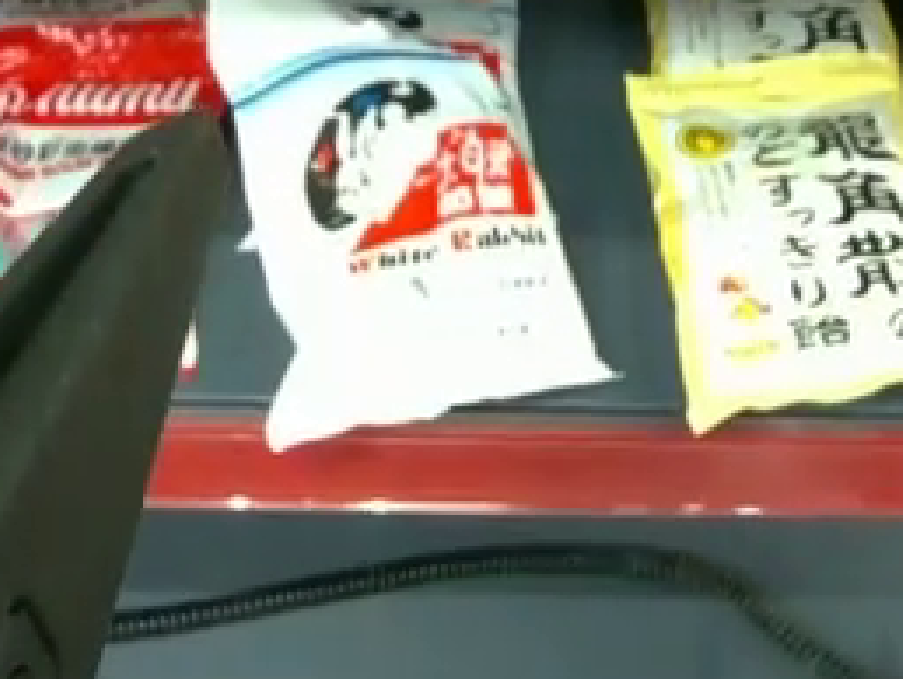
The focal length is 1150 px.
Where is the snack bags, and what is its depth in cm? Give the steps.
Position in the image: (418, 187)
Opposite edges: (250, 222), (535, 163)
Size in pixels = sqrt((535 - 250)^2 + (222 - 163)^2) = 291 px
True size ≈ 11.5 cm
Depth = focal length * true size / size in pixels = 1150 * 11.5 / 291 = 45.4 cm
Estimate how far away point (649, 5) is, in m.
0.569
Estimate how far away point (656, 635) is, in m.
0.738
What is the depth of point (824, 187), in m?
0.482
